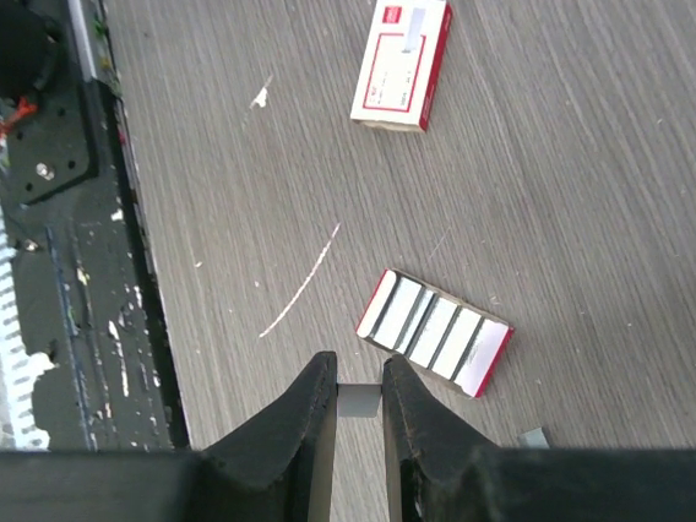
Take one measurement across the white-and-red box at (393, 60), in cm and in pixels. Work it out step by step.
Actual span ≈ 4.1 cm
Opposite edges: (365, 54), (438, 70)
Span in pixels = √((438 − 365)² + (70 − 54)²) = 75 px
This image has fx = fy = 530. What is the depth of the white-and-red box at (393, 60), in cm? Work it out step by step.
Distance = focal length × actual span ÷ span in pixels = 530 × 4.1 ÷ 75 = 29.0 cm
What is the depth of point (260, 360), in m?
0.306
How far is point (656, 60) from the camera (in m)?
0.249
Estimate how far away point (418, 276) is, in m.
0.279
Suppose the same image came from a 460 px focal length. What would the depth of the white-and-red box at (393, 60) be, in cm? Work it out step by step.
Distance = focal length × actual span ÷ span in pixels = 460 × 4.1 ÷ 75 = 25.1 cm
